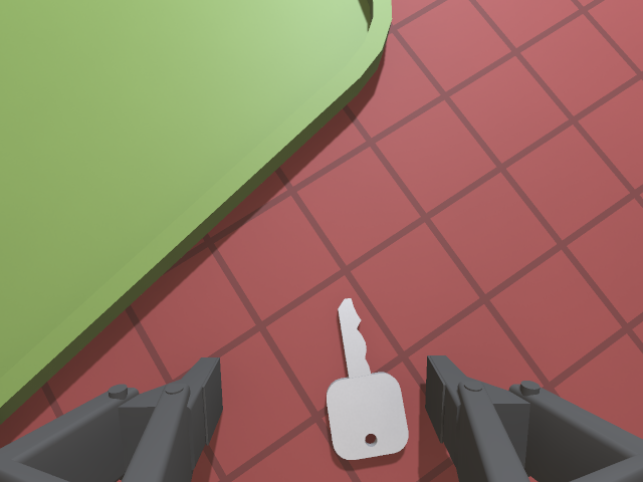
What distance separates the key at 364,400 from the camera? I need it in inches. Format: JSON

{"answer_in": 5.2}

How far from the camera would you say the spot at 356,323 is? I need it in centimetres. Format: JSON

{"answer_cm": 13.7}

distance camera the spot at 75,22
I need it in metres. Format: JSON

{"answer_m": 0.158}

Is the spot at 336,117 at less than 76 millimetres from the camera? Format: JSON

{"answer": false}

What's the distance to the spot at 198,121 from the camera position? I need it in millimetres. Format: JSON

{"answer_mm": 150}

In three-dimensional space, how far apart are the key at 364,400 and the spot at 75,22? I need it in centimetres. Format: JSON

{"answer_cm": 18.0}

